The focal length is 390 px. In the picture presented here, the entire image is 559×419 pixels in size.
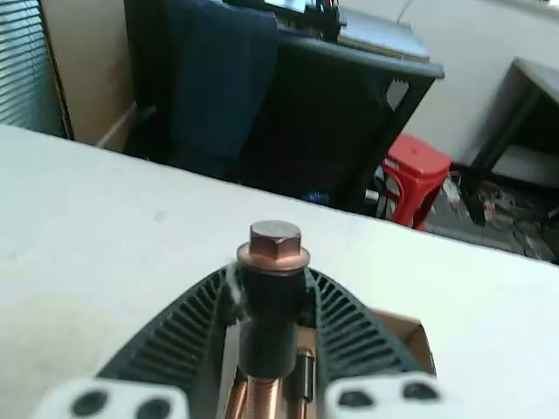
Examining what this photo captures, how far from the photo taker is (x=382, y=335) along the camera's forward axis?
0.311 feet

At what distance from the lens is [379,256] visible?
48.5 cm

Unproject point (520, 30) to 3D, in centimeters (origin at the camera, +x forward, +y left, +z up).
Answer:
(164.4, -96.9, 75.2)

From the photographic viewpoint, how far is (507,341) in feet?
1.45

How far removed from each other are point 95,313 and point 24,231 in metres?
0.13

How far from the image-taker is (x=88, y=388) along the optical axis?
7.6 centimetres

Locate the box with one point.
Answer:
(406, 335)

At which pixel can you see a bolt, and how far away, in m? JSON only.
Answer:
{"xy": [275, 240], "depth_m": 0.113}

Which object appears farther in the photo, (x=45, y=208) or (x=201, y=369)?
(x=45, y=208)

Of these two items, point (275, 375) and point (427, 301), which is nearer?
point (275, 375)

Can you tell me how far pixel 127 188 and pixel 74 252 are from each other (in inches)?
4.59

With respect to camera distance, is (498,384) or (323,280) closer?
(323,280)

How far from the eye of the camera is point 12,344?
0.30m

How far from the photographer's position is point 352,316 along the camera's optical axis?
0.10 metres

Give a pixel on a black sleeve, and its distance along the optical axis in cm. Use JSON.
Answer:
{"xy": [269, 324], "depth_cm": 11.7}

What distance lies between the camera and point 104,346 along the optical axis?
0.32 meters

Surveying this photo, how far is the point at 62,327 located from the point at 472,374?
0.38 metres

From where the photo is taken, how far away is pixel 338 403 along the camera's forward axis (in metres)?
0.07

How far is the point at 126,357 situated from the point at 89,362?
0.26m

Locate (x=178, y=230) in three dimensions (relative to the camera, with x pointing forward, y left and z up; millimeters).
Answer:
(437, 121, -23)
